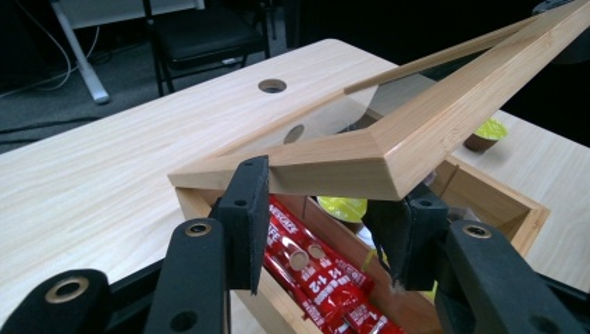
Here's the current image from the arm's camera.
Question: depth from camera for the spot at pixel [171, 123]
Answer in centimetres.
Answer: 43.9 cm

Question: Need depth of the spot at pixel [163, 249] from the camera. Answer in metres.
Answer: 0.295 m

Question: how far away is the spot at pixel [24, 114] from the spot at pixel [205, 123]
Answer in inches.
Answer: 59.6 in

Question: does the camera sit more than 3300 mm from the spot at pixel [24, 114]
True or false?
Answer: false

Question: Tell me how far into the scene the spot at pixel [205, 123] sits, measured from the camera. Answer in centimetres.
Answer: 44.2 cm

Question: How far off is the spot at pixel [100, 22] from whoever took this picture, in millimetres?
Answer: 1615 mm

